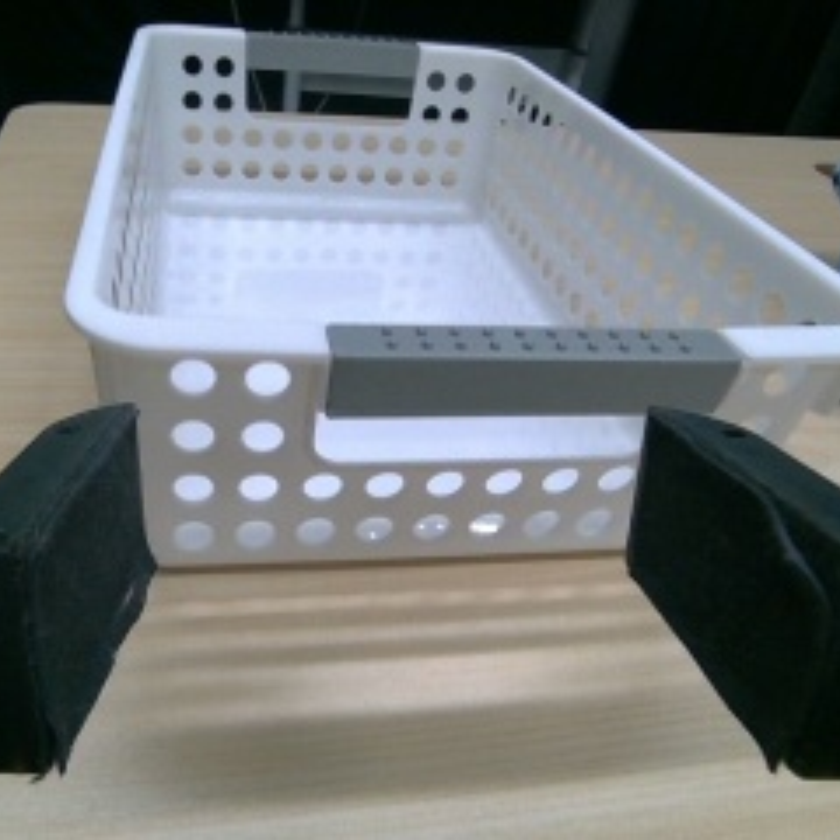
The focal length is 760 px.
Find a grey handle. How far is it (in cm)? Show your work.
Location: (411, 372)
Edges: (533, 327), (533, 414)
Span in the image = 414 - 327 = 87 px
Physical span ≈ 1.6 cm
Distance from the camera = focal length × physical span / span in the image = 760 × 1.6 / 87 = 14.0 cm
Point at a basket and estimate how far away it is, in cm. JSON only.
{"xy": [397, 306], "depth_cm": 29.9}
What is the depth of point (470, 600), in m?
0.186
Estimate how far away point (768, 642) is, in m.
0.075
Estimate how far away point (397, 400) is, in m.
0.137
